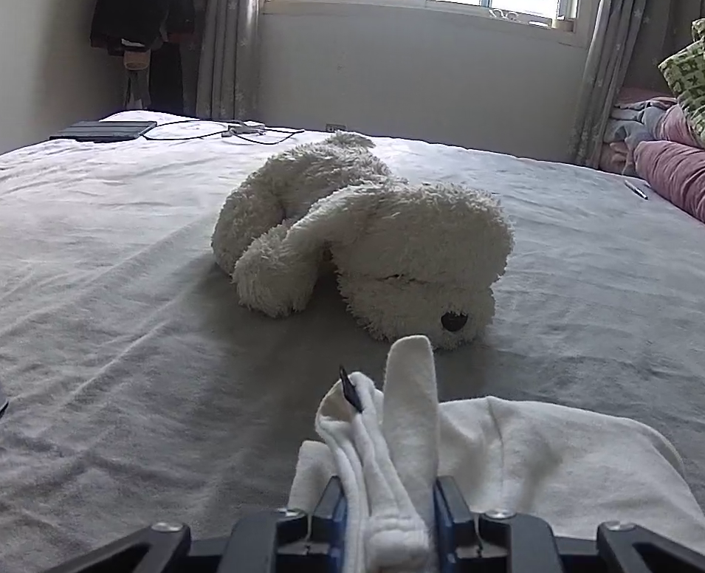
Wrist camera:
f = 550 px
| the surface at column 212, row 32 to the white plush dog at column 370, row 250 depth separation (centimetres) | 184.3 |
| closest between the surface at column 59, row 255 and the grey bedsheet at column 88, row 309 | grey bedsheet at column 88, row 309 |
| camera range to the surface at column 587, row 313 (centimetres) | 46.9 |
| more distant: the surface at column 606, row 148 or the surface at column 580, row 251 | surface at column 606, row 148 |
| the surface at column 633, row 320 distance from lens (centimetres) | 46.4 |
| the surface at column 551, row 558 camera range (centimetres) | 7.2 |
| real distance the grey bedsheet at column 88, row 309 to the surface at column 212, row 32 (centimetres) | 220.1 |
